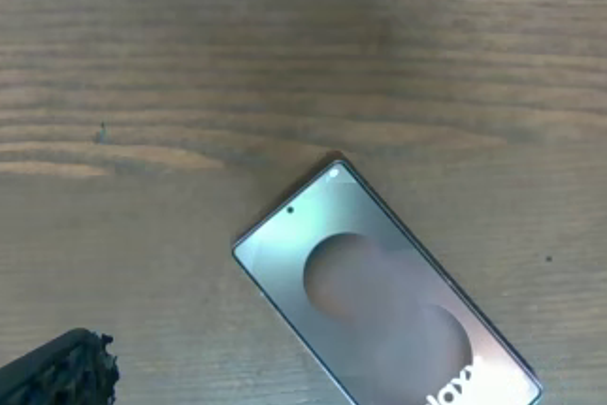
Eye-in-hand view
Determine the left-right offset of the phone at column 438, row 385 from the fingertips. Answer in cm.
Maybe 2.4 cm right.

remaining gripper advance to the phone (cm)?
The phone: 15.6 cm.

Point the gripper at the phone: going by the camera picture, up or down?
Needs to go down.

